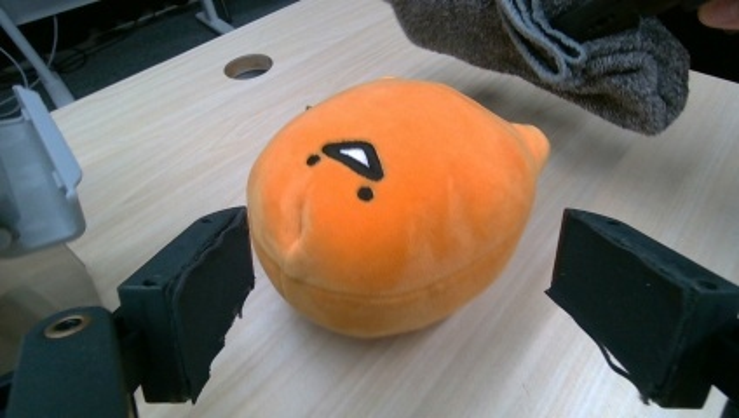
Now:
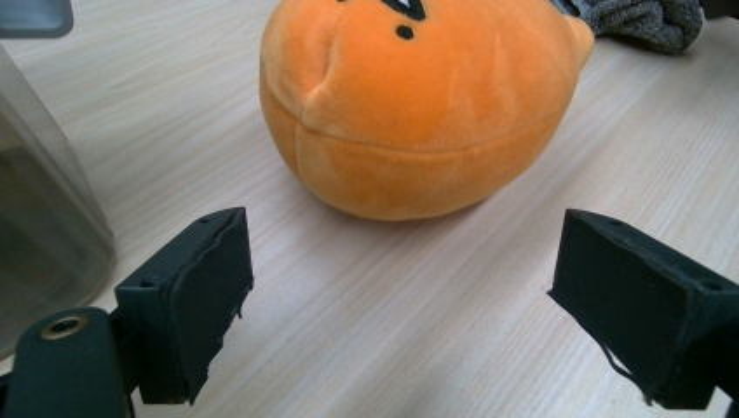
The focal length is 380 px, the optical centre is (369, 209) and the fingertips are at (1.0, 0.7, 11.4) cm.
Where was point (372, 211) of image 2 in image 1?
[355, 335]
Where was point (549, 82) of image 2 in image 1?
[503, 211]
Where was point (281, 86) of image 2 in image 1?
[264, 239]
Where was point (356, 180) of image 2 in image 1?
[336, 316]
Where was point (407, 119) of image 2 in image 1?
[373, 272]
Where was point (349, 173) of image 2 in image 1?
[329, 312]
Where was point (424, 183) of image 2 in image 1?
[396, 316]
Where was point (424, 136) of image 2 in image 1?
[389, 284]
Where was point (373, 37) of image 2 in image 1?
[338, 202]
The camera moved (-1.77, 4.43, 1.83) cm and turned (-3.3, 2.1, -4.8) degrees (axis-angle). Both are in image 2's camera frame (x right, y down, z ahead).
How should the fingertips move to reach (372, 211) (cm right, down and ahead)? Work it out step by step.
In image 1: (355, 335)
Lens distortion: small
Corrected for the turn = (355, 335) rotated by (3.3, -2.1, 4.8) degrees = (332, 309)
Parallax in y = 309 - 211 = 98 px
Pixels from centre = 309 - 209 = 100 px
Depth = (focal length * move down - pixels from centre * move ahead) / parallax = (380 * 4.43 - 100 * 1.83) / 98 = (1683.4 - 183) / 98 = 1500.4 / 98 = 15.3 cm
Right of the camera = (x - centre x) * depth / focal length = (372 - 369) * 15.3 / 380 = 0.1 cm
Down from the camera = (y - centre y) * depth / focal length = (211 - 209) * 15.3 / 380 = 0.1 cm
Offset = (right, down, depth) - fingertips = (0.1, 0.1, 15.3) - (1.0, 0.7, 11.4) = (-0.9, -0.6, 3.9) cm
If I closed now, would that point be between the fingertips? no
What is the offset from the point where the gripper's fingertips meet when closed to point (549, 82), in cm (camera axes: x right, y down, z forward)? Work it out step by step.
In image 1: (503, 211)
Lens distortion: small
Corrected for the turn = (503, 211) rotated by (3.3, -2.1, 4.8) degrees = (488, 200)
Parallax in y = 200 - 82 = 118 px
Pixels from centre = 200 - 209 = -9 px
Depth = (focal length * move down - pixels from centre * move ahead) / parallax = (380 * 4.43 - (-9) * 1.83) / 118 = (1683.4 - (-16.47)) / 118 = 1699.87 / 118 = 14.4 cm
Right of the camera = (x - centre x) * depth / focal length = (549 - 369) * 14.4 / 380 = 6.8 cm
Down from the camera = (y - centre y) * depth / focal length = (82 - 209) * 14.4 / 380 = -4.8 cm
Offset = (right, down, depth) - fingertips = (6.8, -4.8, 14.4) - (1.0, 0.7, 11.4) = (5.8, -5.5, 3.0) cm
If I closed now, would that point be between the fingertips? no
